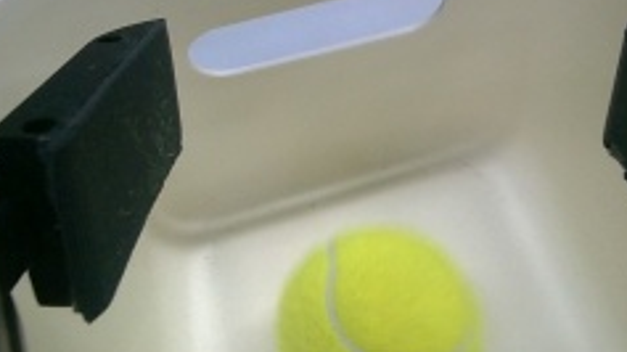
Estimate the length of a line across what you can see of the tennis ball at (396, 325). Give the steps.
True span ≈ 8.2 cm
Edges: (279, 325), (480, 325)
Span in pixels = 480 - 279 = 201 px
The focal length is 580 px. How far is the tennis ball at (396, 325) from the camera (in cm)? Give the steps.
Depth = focal length · true span / span in pixels = 580 · 8.2 / 201 = 23.7 cm
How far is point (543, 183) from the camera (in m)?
0.249
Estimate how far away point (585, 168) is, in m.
0.222
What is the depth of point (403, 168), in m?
0.265
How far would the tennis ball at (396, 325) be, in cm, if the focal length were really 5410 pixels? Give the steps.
Depth = focal length · true span / span in pixels = 5410 · 8.2 / 201 = 220.7 cm
